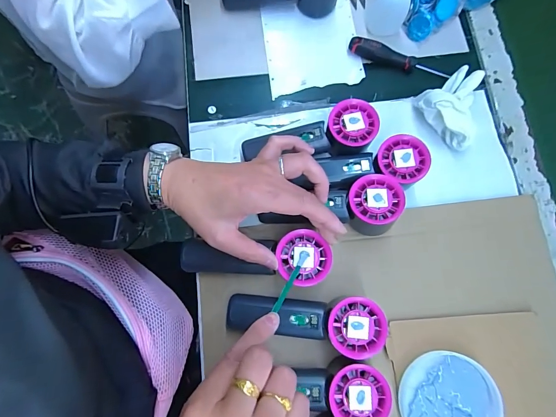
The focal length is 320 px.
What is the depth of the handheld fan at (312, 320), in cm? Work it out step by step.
Edges: (226, 325), (387, 329)
Physical span ≈ 16.9 cm
Apparent span = √((387 - 226)² + (329 - 325)²) = 161 px
Depth = focal length · physical span / apparent span = 320 · 16.9 / 161 = 33.6 cm
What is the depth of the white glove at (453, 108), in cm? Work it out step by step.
Edges: (425, 120), (484, 71)
Physical span ≈ 9.5 cm
Apparent span = √((484 - 425)² + (120 - 71)²) = 77 px
Depth = focal length · physical span / apparent span = 320 · 9.5 / 77 = 39.5 cm
